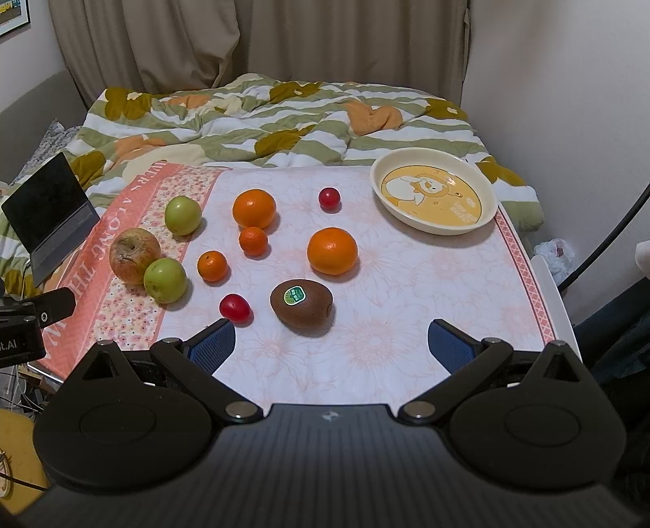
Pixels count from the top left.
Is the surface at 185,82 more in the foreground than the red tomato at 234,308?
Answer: No
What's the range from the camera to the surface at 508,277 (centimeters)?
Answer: Around 35.0 cm
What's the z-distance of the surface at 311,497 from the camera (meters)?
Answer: Around 0.035 m
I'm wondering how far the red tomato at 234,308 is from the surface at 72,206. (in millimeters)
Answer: Around 881 mm
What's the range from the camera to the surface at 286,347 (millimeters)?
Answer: Around 298 mm
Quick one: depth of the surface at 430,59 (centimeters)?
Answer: Around 128.9 cm
